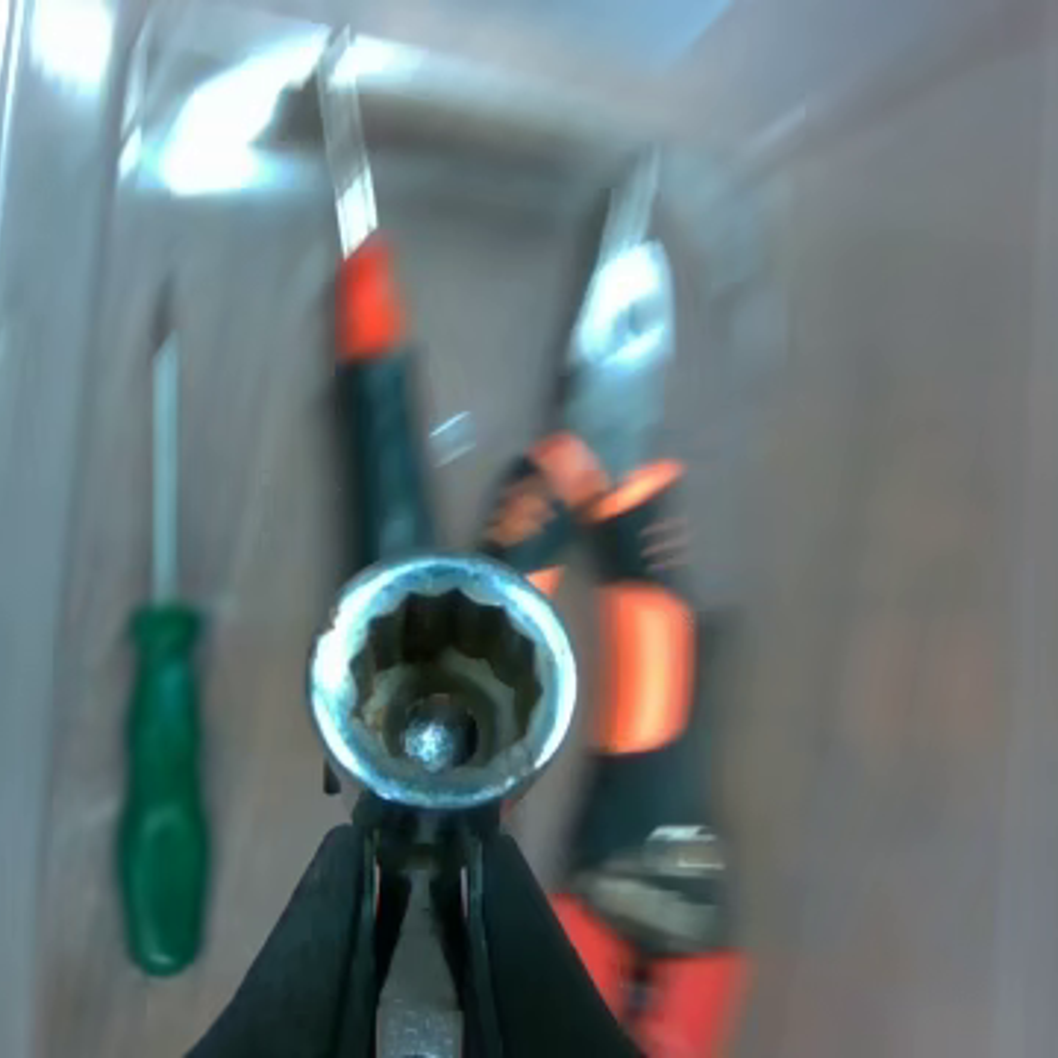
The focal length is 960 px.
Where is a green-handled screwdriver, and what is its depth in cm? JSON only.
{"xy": [166, 824], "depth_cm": 19.6}
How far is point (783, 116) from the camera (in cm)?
25.1
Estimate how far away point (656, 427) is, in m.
0.238
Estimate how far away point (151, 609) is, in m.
0.203
